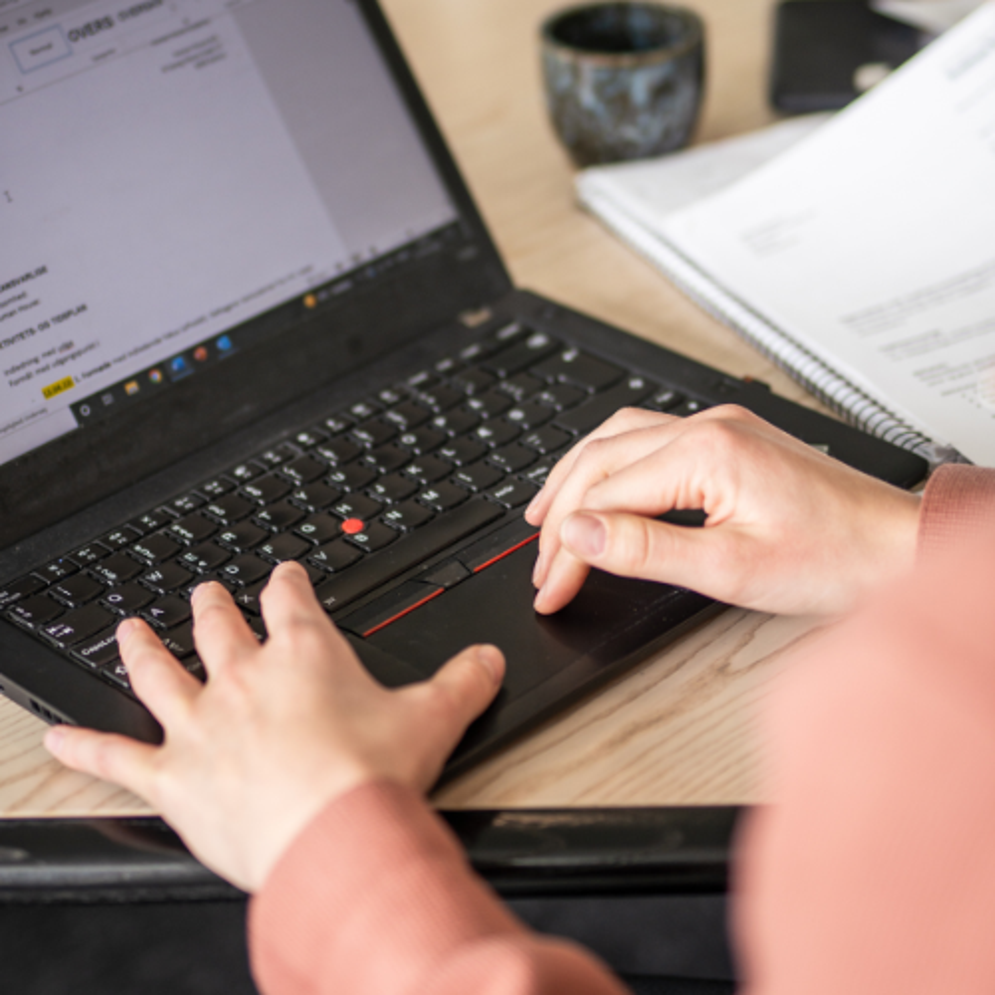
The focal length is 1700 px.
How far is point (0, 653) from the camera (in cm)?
66.3
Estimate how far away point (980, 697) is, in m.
0.454
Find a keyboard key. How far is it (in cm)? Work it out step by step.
Position in the image: (406, 554)
Edge pixels: (321, 601), (494, 504)
Apparent size = √((494 - 321)² + (601 - 504)²) = 198 px
True size ≈ 8.2 cm
Depth = focal length · true size / apparent size = 1700 · 8.2 / 198 = 70.4 cm
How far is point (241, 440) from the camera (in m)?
0.795
